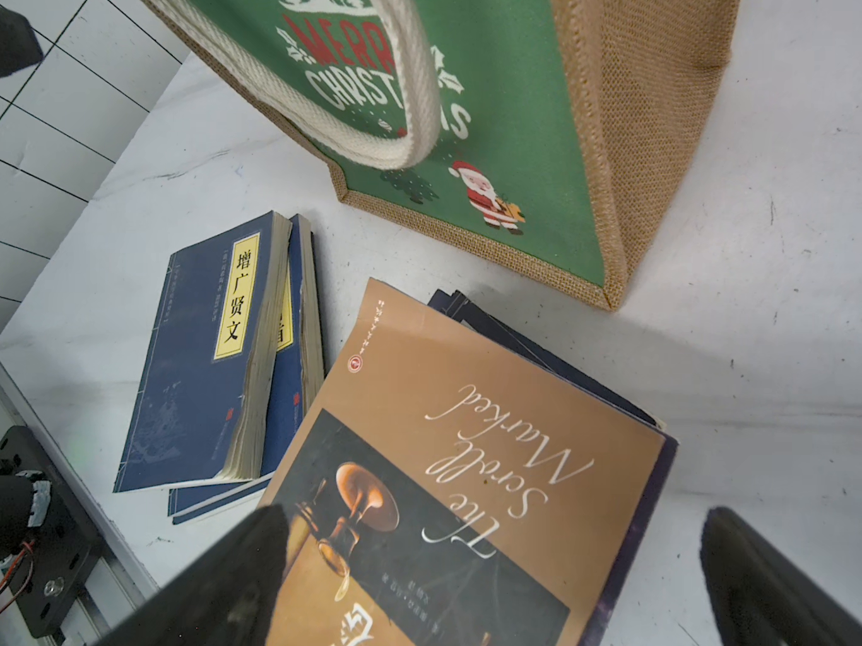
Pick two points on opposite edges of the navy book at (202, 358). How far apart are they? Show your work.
True size ≈ 18.3 cm
Opposite edges: (186, 484), (219, 235)
Apparent size = sqrt((219 - 186)^2 + (484 - 235)^2) = 251 px
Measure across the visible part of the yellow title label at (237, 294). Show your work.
True size ≈ 9.0 cm
Opposite edges: (227, 356), (248, 236)
Apparent size = sqrt((248 - 227)^2 + (356 - 236)^2) = 122 px
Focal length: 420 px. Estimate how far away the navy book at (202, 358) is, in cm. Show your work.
Distance from the camera = focal length * true size / apparent size = 420 * 18.3 / 251 = 30.6 cm
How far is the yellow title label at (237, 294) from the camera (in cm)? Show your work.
Distance from the camera = focal length * true size / apparent size = 420 * 9.0 / 122 = 31.0 cm
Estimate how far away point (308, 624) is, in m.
0.174
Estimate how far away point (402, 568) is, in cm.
16.8
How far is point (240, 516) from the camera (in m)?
0.296
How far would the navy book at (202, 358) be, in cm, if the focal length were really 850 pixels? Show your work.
Distance from the camera = focal length * true size / apparent size = 850 * 18.3 / 251 = 62.0 cm
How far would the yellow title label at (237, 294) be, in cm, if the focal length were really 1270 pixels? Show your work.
Distance from the camera = focal length * true size / apparent size = 1270 * 9.0 / 122 = 93.7 cm
